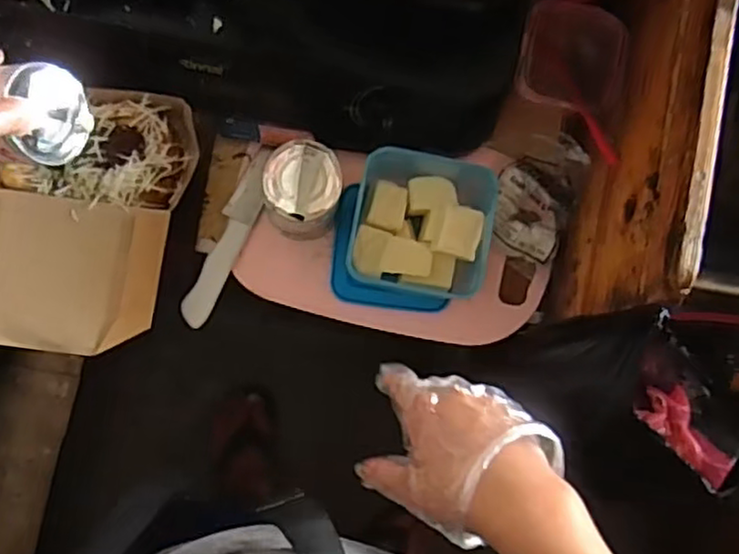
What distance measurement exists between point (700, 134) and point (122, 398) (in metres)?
1.19

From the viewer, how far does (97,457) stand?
1347mm

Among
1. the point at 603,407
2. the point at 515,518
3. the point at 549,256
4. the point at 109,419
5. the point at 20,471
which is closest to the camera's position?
the point at 515,518

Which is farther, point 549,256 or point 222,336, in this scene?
point 222,336

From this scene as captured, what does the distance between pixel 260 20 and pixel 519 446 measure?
48.9 cm

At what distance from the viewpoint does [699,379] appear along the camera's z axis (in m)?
0.77

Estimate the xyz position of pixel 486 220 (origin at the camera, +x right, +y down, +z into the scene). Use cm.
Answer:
(11.2, -5.5, 65.4)

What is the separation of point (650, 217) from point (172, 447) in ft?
3.77

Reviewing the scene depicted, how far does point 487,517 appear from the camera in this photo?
0.39 meters

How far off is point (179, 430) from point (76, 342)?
85.0cm

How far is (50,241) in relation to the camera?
630 mm

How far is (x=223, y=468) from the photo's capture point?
4.675ft

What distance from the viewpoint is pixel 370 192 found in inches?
26.99

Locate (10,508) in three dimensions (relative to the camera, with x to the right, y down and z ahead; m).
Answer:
(-0.592, 0.382, 1.125)

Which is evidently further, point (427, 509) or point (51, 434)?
point (51, 434)

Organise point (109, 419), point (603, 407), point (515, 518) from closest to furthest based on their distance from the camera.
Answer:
point (515, 518) → point (603, 407) → point (109, 419)

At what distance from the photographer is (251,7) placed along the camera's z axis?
672 millimetres

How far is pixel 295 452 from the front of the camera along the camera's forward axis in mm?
1451

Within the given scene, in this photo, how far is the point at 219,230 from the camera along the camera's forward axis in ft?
2.35

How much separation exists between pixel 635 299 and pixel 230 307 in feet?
3.30

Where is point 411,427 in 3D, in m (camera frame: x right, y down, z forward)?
(0.027, 0.099, 0.447)

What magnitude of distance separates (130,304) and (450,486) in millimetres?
344

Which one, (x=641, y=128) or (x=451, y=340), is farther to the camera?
(x=451, y=340)
